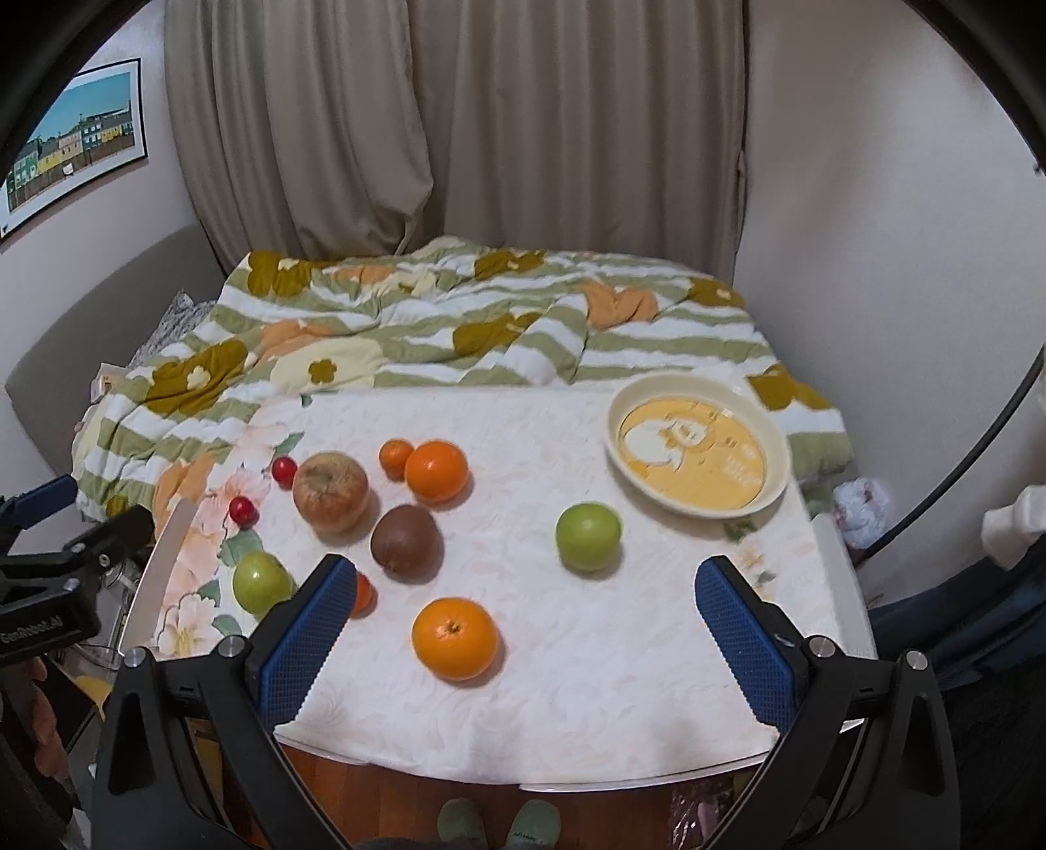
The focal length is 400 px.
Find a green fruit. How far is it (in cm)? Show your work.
Position in the image: (586, 529)
Opposite edges: (588, 503), (588, 571)
Apparent size = 571 − 503 = 68 px
Actual size ≈ 5.1 cm
Depth = focal length × actual size / apparent size = 400 × 5.1 / 68 = 30.0 cm
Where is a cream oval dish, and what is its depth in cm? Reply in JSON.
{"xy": [695, 444], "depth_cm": 39.1}
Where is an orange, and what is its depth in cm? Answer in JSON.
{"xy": [455, 639], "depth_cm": 22.8}
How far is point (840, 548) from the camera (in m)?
0.256
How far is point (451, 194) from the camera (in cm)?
120.6
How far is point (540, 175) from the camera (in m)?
1.177
